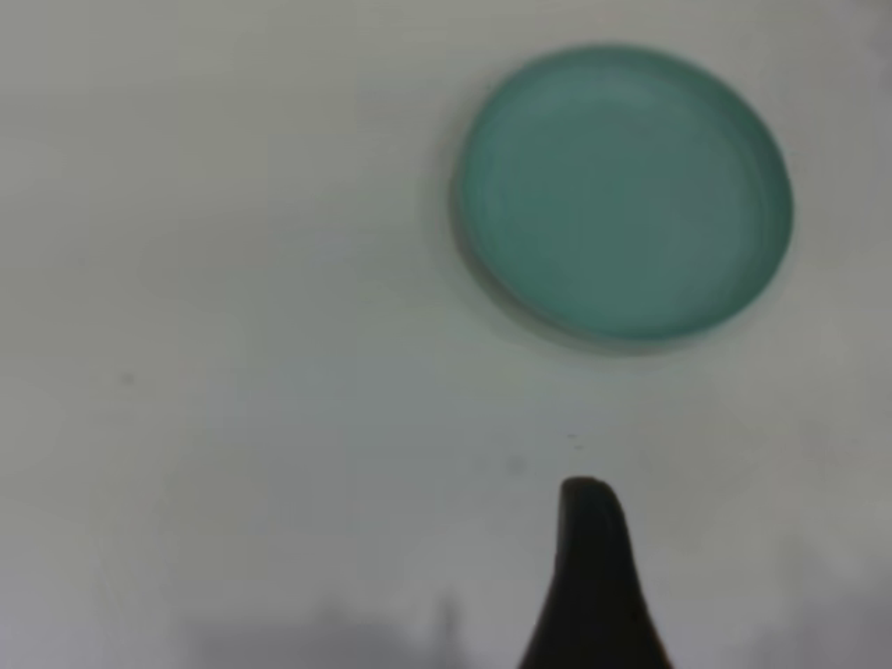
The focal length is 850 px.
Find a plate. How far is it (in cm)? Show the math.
Position in the image: (623, 191)
Opposite edges: (476, 120), (775, 270)
Span in the image = √((775 − 476)² + (270 − 120)²) = 335 px
Physical span ≈ 19.9 cm
Depth = focal length × physical span / span in the image = 850 × 19.9 / 335 = 50.5 cm
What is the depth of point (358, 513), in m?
0.447
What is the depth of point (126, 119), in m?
0.510
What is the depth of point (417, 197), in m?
0.512
